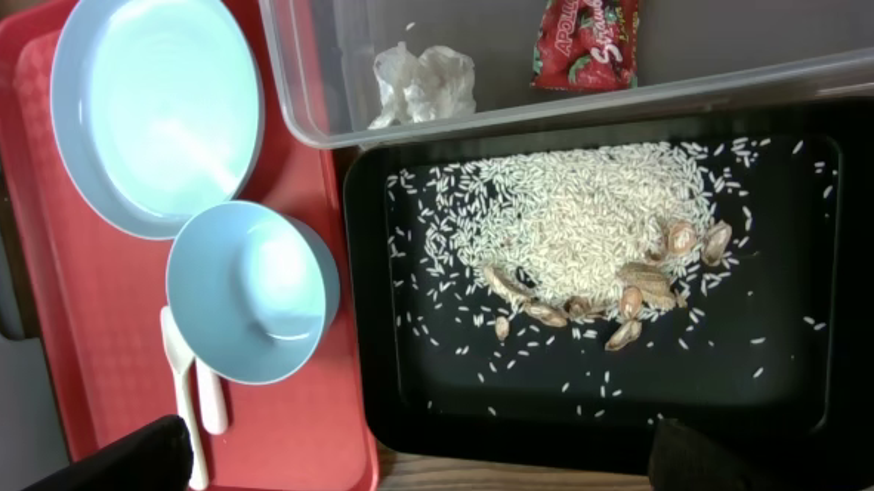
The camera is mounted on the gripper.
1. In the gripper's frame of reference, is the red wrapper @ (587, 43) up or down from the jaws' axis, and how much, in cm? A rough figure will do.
Up by 7 cm
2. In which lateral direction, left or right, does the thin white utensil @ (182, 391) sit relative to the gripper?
Left
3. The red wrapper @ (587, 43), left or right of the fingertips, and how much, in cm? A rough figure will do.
Right by 9 cm
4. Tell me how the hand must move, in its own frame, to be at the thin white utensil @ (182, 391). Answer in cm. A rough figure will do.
Left by 19 cm, down by 18 cm and forward by 24 cm
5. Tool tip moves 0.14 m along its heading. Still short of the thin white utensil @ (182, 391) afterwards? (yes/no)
Yes
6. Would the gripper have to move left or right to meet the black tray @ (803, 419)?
Right
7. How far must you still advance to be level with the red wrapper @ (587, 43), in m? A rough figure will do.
About 0.21 m
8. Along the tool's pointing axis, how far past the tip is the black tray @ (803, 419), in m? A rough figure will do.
About 0.13 m
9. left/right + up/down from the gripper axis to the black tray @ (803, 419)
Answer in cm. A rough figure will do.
Right by 21 cm and down by 12 cm
